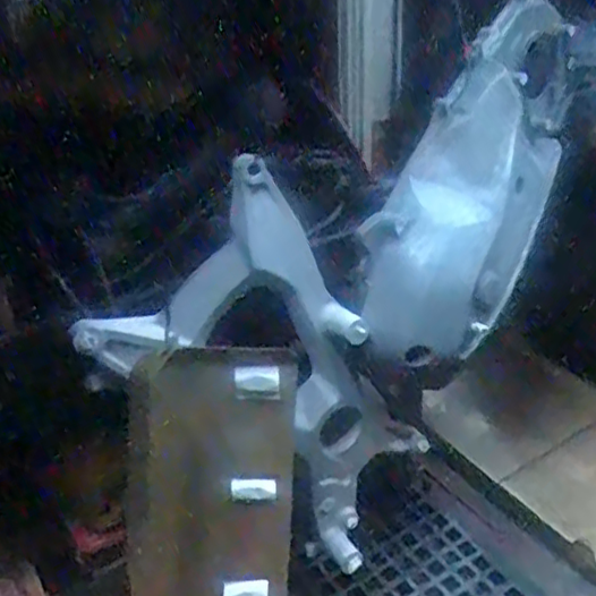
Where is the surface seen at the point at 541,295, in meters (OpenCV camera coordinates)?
(0.359, -0.004, 1.062)

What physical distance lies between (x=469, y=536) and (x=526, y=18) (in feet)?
1.966

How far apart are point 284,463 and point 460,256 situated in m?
0.246

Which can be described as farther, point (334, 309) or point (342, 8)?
point (342, 8)

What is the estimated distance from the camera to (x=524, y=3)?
73.2 centimetres

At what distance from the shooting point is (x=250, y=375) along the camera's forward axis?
587 millimetres

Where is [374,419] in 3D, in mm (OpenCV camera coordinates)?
(80, 128, 757)

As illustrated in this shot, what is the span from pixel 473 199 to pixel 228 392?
0.293m

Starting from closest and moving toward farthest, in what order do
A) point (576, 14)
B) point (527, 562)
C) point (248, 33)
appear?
1. point (248, 33)
2. point (576, 14)
3. point (527, 562)

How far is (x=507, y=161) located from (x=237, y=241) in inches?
10.69

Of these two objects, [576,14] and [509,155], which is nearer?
[509,155]

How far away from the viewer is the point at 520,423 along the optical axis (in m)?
1.070

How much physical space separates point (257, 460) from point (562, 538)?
0.475 m

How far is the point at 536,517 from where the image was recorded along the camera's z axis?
91.2 centimetres

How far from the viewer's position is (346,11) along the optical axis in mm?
830

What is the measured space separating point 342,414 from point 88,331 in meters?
0.281

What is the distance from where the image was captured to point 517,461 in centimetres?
99.3

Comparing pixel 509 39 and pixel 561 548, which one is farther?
pixel 561 548

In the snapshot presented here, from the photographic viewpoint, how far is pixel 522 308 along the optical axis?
42.14 inches

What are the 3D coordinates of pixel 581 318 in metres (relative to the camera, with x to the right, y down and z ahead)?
(0.421, 0.031, 1.064)

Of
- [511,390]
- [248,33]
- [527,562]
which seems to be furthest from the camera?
[511,390]

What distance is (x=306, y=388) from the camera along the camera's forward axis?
2.289ft

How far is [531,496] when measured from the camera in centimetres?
93.7
